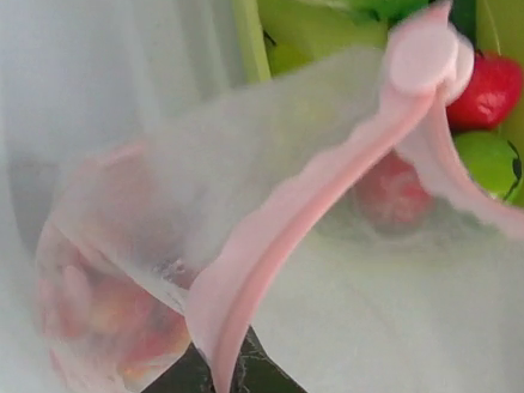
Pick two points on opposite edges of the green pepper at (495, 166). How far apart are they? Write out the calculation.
Physical span ≈ 6.5 cm
Edge pixels: (474, 131), (513, 194)
Apparent span = √((513 − 474)² + (194 − 131)²) = 74 px
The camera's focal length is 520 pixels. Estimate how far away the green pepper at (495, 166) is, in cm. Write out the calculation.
Depth = focal length × physical span ÷ apparent span = 520 × 6.5 ÷ 74 = 45.7 cm
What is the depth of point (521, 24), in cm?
46.8
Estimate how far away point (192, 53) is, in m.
0.432
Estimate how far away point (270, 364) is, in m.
0.105
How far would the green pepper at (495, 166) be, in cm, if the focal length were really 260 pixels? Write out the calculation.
Depth = focal length × physical span ÷ apparent span = 260 × 6.5 ÷ 74 = 22.8 cm
